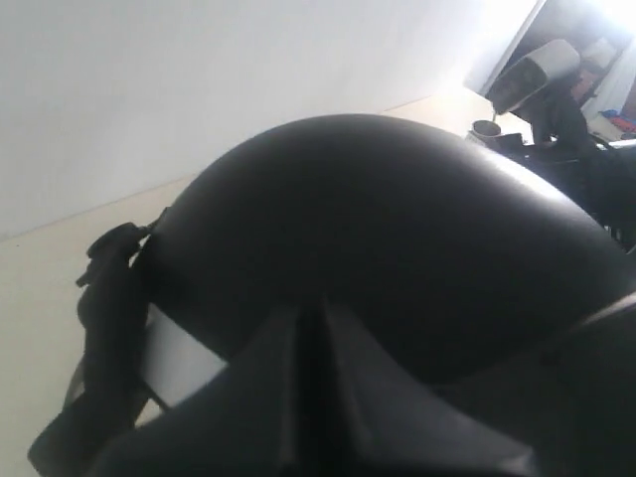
Calculate the distance from the spot at pixel (61,106) to the spot at pixel (278,50). Report lengths in cm. Just the number.
Answer:
30.0
Estimate, in the real 3D scene, the distance from the spot at pixel (33,152) to the spot at pixel (101,90). Report lengths in cm. Just the number.
Answer:
9.0
How far would I have to move to get from the spot at pixel (191,119) to the spot at pixel (115,122) in a straight line? Report lengths in cm. Just the number.
Answer:
10.6
is the spot at pixel (101,90) closer than 30 cm to the camera
True or false?
Answer:
False.
